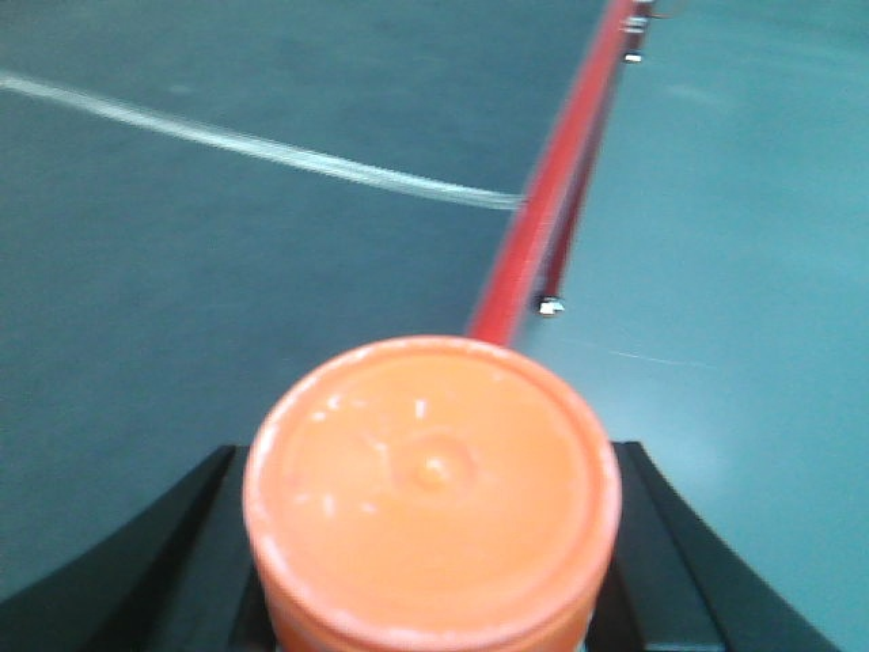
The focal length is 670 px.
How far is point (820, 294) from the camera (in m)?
1.733
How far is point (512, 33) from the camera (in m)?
0.891
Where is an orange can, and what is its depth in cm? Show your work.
Location: (432, 491)
Edges: (245, 494), (619, 494)
Size in pixels = 619 - 245 = 374 px
Physical size: about 4.9 cm
Depth = focal length * physical size / size in pixels = 670 * 4.9 / 374 = 8.8 cm
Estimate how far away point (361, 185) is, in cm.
70.6
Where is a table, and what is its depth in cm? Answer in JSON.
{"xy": [205, 272], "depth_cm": 60.2}
